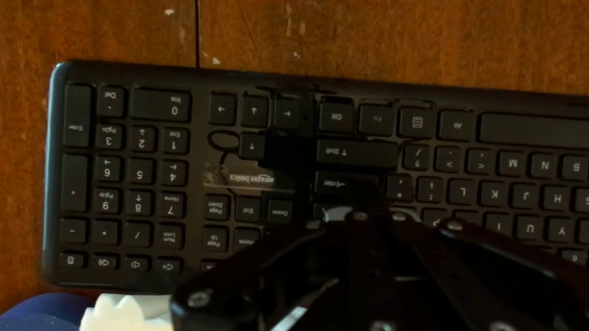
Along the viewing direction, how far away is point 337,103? 0.198 m
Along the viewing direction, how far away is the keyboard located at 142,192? 0.200 m
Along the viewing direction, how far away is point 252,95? 0.198 m
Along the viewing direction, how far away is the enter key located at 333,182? 0.199 m
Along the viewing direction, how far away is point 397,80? 0.212 m
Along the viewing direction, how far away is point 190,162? 0.201 m
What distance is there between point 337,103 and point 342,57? 0.034 m
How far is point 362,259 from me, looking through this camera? 0.095 m
